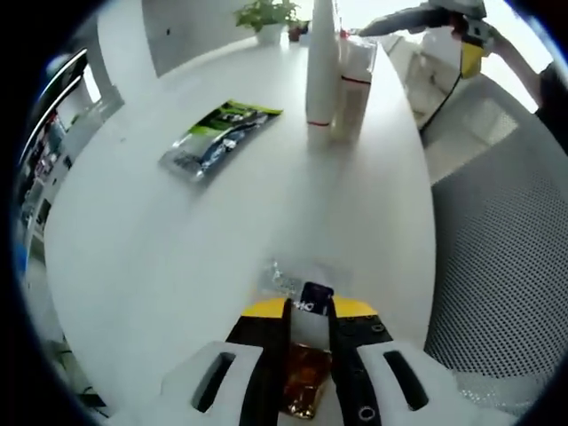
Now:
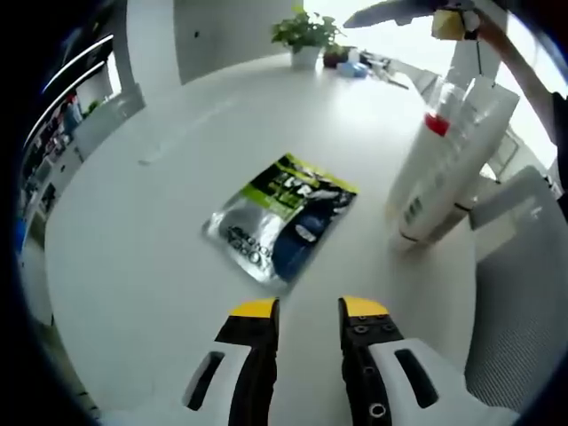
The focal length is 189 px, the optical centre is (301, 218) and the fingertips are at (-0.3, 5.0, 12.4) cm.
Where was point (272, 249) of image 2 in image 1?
[203, 157]
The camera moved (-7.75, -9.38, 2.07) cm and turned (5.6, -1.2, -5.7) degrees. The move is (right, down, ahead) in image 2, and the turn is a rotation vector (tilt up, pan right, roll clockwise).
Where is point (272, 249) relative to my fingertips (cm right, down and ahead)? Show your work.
Match in image 1: (203, 157)
Lens distortion: too large to triangulate
Estimated depth ≈ 18.0 cm
Right of the camera = (x − centre x) × depth ÷ focal length = (272 − 301) × 18.0 ÷ 189 = -2.8 cm
Down from the camera = (y − centre y) × depth ÷ focal length = (249 − 218) × 18.0 ÷ 189 = 3.0 cm
Offset = (right, down, depth) − fingertips = (-2.8, 3.0, 18.0) − (-0.3, 5.0, 12.4) = (-2.5, -2.0, 5.6) cm
Is that point where the fingertips would close? no
